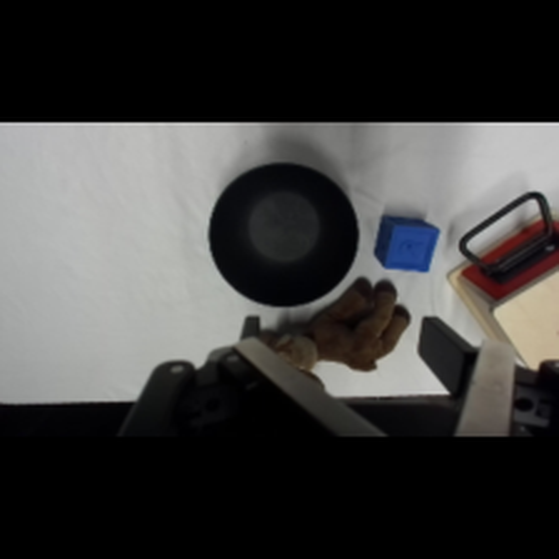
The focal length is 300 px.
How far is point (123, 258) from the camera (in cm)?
43.3
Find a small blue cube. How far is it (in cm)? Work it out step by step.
Location: (403, 243)
Edge pixels: (403, 267), (409, 220)
Size in pixels = sqrt((409 - 403)**2 + (267 - 220)**2) = 47 px
Physical size ~ 5.7 cm
Depth = focal length * physical size / size in pixels = 300 * 5.7 / 47 = 36.4 cm
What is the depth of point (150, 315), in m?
0.468
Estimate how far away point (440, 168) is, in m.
0.374
